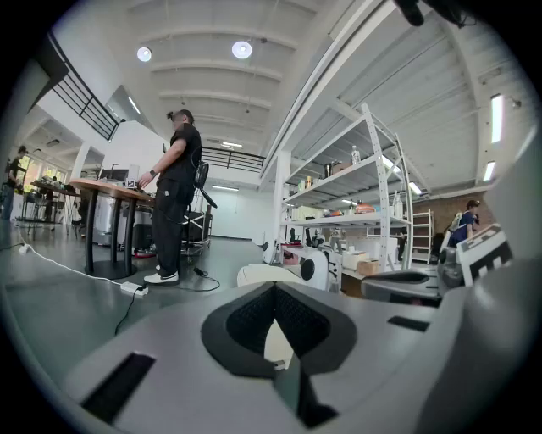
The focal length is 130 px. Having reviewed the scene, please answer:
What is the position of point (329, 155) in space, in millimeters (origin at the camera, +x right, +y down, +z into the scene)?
(685, -743, 1366)

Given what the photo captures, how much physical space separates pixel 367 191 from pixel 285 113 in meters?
3.94

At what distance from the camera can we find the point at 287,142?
221.1 centimetres

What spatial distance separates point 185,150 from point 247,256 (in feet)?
6.40

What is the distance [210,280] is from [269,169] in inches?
115.77

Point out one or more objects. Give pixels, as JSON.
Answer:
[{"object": "bin", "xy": [259, 275]}]

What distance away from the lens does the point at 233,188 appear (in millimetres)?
4698

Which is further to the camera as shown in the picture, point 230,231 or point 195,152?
point 230,231

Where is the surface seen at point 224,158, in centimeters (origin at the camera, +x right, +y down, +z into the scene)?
(-172.4, -212.6, 423.0)

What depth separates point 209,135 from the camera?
17.552 feet

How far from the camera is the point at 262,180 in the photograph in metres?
4.12

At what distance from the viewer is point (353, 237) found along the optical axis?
1.15 metres

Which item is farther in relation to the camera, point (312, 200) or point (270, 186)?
point (270, 186)

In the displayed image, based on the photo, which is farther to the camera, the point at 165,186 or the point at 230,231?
the point at 230,231

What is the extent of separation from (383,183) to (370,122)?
1.698ft

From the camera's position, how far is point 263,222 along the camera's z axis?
16.080 feet

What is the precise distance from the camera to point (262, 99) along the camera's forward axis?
12.013 ft

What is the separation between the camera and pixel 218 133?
17.391 ft
